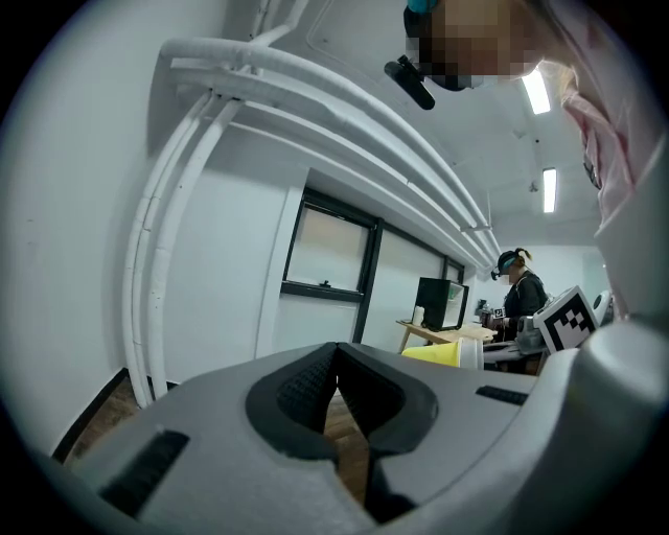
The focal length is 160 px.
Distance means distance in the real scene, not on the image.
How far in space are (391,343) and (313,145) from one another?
235.6cm

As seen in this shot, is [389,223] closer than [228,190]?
No

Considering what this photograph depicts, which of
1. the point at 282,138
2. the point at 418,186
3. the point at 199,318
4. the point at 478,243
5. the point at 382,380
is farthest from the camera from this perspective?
the point at 478,243

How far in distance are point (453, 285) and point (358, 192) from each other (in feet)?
4.086

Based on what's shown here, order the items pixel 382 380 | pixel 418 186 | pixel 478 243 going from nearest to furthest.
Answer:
pixel 382 380, pixel 418 186, pixel 478 243

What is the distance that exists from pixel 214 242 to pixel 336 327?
129.3 centimetres

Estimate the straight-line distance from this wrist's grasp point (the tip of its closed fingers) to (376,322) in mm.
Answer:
1843

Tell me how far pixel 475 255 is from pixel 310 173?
331.1 cm

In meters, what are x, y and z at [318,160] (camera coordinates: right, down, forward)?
(-0.111, -0.815, 1.073)

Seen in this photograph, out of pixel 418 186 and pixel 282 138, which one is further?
pixel 418 186

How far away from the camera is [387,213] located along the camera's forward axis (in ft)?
5.032

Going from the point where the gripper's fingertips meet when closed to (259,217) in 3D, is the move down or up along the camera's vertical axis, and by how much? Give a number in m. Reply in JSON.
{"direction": "up", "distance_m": 0.360}

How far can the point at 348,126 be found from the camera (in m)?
0.810

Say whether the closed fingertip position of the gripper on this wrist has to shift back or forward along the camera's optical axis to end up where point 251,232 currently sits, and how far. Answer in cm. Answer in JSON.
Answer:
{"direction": "forward", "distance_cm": 78.9}

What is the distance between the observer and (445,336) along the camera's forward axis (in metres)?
1.086

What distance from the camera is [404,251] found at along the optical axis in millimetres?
1950

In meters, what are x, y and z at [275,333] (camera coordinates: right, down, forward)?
(-0.504, 0.595, 1.277)

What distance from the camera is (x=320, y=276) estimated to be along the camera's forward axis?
57.84 inches

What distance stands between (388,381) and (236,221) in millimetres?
1057

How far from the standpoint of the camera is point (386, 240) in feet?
5.875

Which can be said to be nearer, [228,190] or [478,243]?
[228,190]

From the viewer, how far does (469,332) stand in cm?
127.7

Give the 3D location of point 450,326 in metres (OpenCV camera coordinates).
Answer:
(1.177, 0.607, 1.312)

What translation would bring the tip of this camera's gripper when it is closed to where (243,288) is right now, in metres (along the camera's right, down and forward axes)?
(-0.559, 0.086, 0.777)

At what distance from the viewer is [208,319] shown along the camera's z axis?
2.595ft

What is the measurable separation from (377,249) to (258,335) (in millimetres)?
1385

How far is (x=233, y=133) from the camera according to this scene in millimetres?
785
